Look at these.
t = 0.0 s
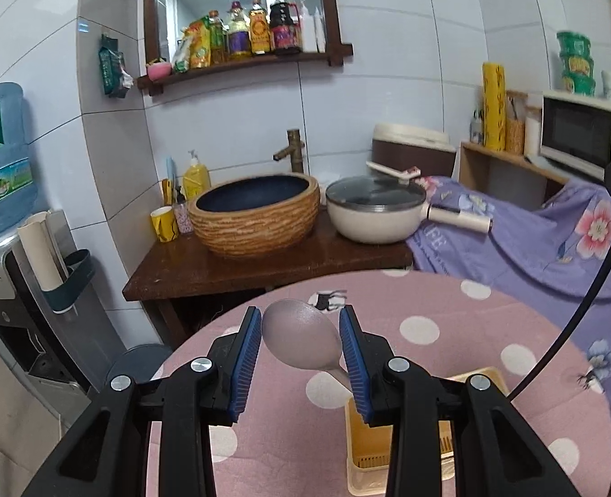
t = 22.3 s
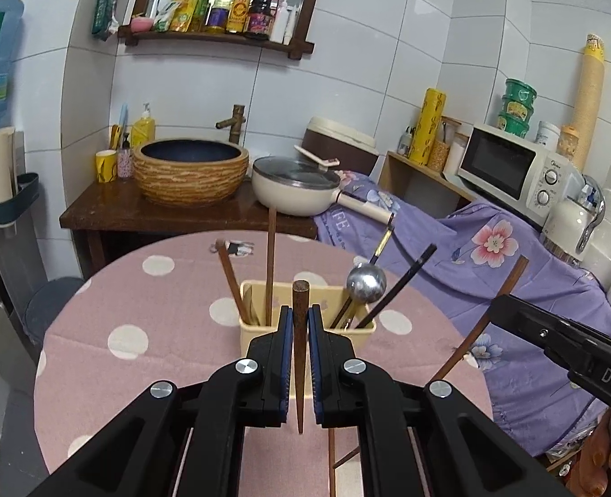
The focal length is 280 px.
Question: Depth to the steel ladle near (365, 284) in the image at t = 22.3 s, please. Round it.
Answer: 31 cm or so.

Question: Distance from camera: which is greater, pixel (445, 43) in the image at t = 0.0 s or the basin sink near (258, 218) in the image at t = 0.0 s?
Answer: Farther: pixel (445, 43) in the image at t = 0.0 s

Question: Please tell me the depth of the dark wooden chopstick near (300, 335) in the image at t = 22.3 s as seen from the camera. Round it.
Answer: Roughly 13 cm.

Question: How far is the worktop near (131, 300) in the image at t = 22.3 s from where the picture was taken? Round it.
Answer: Roughly 42 cm.

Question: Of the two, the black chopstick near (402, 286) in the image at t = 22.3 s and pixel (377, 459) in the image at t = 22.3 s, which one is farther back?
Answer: The black chopstick near (402, 286) in the image at t = 22.3 s, it's more distant.

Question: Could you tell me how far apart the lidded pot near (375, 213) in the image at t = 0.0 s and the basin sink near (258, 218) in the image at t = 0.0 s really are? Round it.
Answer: Just about 28 cm.

